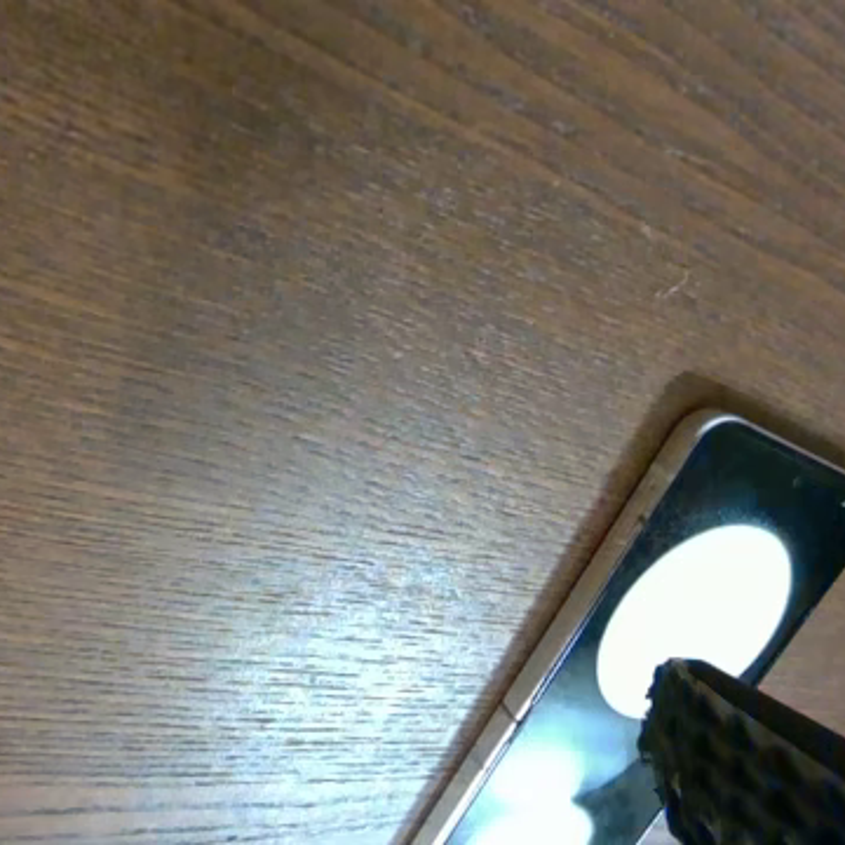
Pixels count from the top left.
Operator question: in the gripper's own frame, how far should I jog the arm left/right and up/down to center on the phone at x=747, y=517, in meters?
Right by 0.103 meters / down by 0.026 meters

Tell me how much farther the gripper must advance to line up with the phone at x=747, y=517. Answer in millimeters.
~80 millimeters

